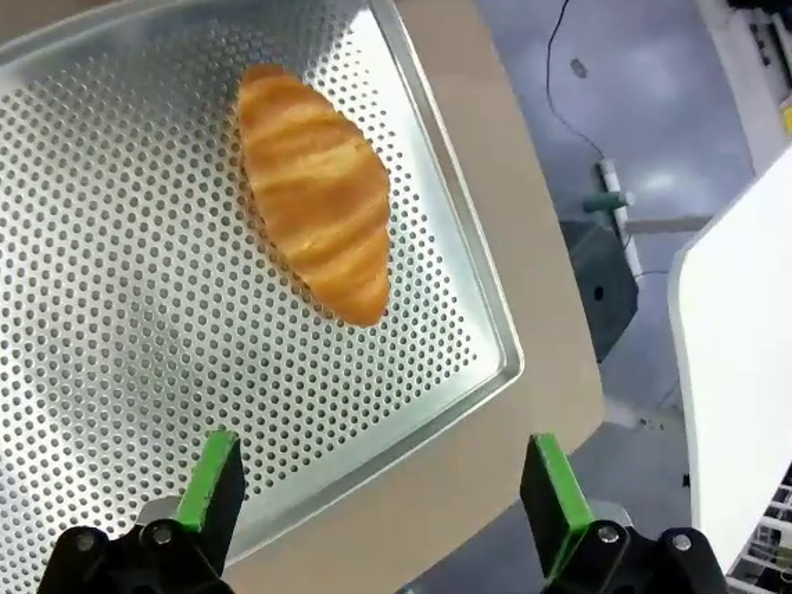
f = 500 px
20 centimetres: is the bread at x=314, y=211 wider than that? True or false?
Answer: False
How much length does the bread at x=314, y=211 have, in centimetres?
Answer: 13.9 centimetres
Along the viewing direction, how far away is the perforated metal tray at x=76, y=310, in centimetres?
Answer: 21.9 centimetres
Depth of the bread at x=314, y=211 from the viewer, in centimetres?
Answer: 22.9 centimetres
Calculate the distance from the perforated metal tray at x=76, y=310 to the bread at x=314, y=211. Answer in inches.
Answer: 5.1 inches
